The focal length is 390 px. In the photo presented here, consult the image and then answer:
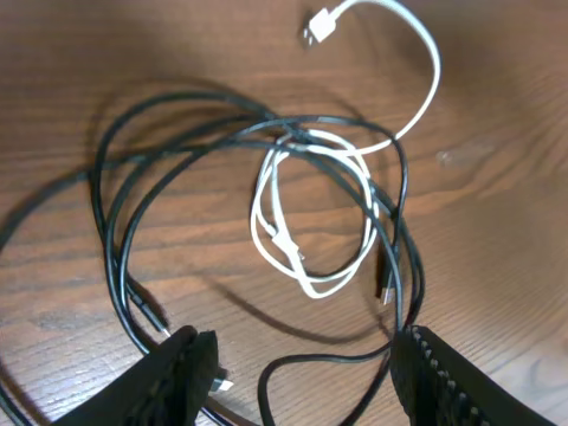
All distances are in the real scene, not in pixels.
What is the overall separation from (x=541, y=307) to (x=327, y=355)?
274 mm

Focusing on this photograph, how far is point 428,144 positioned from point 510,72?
0.163m

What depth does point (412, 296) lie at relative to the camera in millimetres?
305

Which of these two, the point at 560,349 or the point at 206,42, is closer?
the point at 206,42

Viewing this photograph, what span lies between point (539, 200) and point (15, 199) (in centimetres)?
46.1

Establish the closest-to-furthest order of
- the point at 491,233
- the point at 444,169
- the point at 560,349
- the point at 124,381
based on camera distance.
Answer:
the point at 124,381
the point at 444,169
the point at 491,233
the point at 560,349

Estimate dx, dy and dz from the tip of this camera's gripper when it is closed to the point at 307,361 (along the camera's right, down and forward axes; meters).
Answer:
(0.011, 0.067, 0.165)

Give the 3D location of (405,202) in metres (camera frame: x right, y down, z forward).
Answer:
(0.100, -0.008, 0.312)

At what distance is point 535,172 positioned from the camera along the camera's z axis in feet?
1.326

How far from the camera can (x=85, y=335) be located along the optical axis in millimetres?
203

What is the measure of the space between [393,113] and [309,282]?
0.157 meters

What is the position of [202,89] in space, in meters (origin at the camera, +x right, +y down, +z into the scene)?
(-0.050, -0.077, 0.242)

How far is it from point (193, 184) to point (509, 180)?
32.2 centimetres

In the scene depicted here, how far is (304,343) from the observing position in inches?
10.26

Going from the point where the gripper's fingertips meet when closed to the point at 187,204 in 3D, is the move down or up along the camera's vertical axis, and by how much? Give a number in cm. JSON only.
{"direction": "up", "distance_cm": 3.9}

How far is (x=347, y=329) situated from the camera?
0.277 metres

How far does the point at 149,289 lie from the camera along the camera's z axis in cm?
21.9

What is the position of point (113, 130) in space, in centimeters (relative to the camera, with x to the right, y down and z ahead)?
(-9.4, -4.5, 21.6)

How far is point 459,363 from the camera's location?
7.0 centimetres

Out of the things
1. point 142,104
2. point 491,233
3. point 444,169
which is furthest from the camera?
point 491,233

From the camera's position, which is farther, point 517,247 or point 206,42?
point 517,247

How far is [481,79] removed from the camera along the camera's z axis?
0.372 meters

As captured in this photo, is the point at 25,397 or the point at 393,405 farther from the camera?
the point at 393,405

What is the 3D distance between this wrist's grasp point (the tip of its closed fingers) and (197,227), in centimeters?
15.1

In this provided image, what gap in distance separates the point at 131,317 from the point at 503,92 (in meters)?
0.403

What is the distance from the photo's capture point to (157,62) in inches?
9.08

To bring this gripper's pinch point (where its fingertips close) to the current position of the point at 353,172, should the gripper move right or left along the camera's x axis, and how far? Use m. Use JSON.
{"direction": "right", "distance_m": 0.047}
